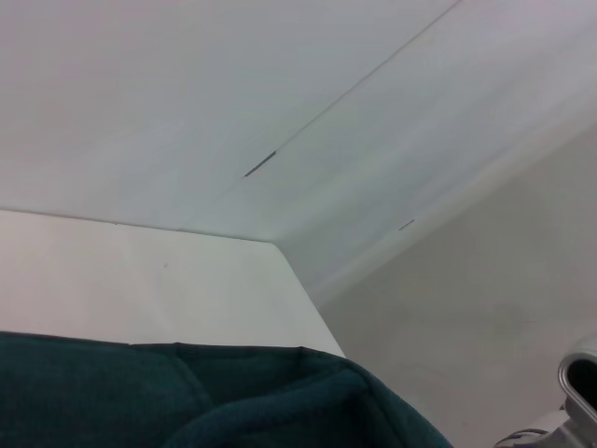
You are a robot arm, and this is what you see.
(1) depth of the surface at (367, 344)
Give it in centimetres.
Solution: 167.6
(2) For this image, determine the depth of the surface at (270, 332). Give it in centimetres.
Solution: 68.6
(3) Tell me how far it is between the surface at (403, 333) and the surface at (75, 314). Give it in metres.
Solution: 1.325
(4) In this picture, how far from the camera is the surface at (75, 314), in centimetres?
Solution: 43.7
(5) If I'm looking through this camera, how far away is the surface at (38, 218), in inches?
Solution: 18.3
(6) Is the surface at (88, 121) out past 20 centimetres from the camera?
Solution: yes
